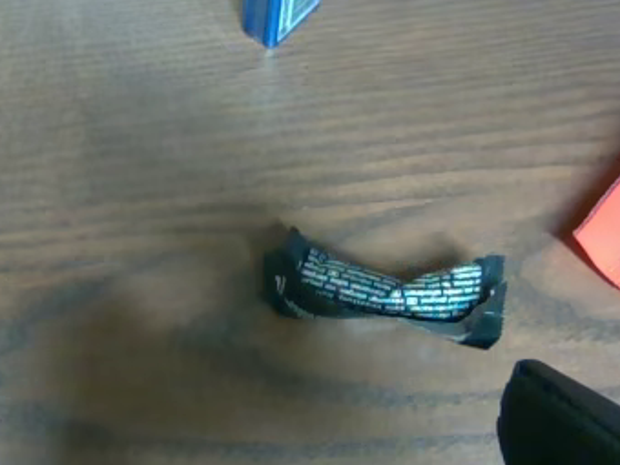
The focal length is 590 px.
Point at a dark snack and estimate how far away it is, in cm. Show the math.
Pixel: (449, 301)
Opposite edges: (265, 273), (502, 303)
Apparent span = sqrt((502 - 265)^2 + (303 - 273)^2) = 239 px
True span: about 7.9 cm
Distance from the camera = focal length * true span / apparent span = 590 * 7.9 / 239 = 19.5 cm
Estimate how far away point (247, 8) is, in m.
0.26
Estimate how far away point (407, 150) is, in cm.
24.7
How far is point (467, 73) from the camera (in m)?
0.26
